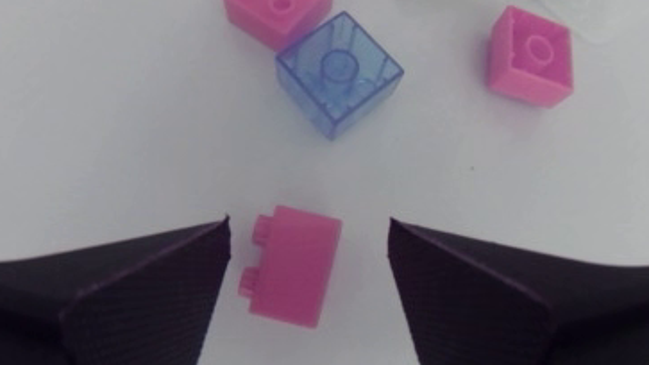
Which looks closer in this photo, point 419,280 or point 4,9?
point 419,280

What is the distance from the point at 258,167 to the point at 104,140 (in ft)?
0.208

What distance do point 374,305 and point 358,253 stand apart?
0.020 m

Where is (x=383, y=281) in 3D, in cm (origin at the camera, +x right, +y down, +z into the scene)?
(2.1, 3.5, 14.0)

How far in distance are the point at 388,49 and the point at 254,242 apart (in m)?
0.096

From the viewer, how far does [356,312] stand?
137 mm

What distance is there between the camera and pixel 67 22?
152mm

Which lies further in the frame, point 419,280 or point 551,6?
point 551,6

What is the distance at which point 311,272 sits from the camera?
0.110 meters

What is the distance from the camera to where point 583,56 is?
0.541 feet

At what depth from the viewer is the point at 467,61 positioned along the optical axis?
0.523 ft

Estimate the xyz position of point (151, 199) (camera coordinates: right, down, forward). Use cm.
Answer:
(-6.3, 0.8, 14.0)

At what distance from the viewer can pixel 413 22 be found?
16.2 cm

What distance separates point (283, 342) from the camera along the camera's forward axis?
0.134 m

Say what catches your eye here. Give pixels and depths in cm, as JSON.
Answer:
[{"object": "table", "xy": [27, 92], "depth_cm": 14.5}, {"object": "pink brick", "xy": [292, 269], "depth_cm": 10.9}]

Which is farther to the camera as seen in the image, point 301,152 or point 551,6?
point 551,6

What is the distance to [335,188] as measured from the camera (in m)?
0.146

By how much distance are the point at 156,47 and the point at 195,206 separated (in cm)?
6.9
